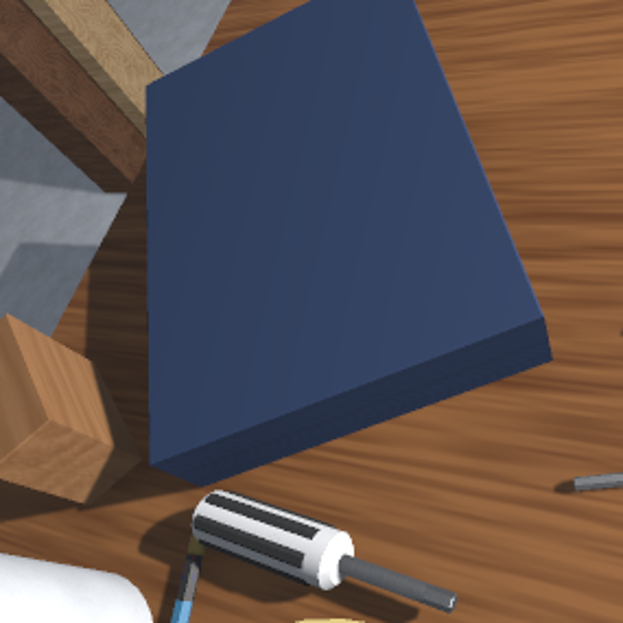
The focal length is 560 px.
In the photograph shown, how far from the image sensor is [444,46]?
1.132 feet

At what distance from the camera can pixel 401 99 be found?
0.281m

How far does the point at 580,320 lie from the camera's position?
215 millimetres

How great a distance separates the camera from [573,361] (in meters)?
0.207

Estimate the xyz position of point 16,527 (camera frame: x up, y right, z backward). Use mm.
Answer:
(-109, -143, -297)

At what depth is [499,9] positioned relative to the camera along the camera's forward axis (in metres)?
0.341

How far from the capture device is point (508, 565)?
17.8 cm

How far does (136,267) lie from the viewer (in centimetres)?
36.5

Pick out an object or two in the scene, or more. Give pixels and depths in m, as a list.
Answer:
- screwdriver [298,547]: 0.196 m
- box [320,239]: 0.256 m

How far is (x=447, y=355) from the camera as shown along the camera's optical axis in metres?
0.199

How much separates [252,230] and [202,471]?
111 millimetres

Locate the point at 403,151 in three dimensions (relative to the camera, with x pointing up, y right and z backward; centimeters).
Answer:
(6.8, 4.2, -26.2)
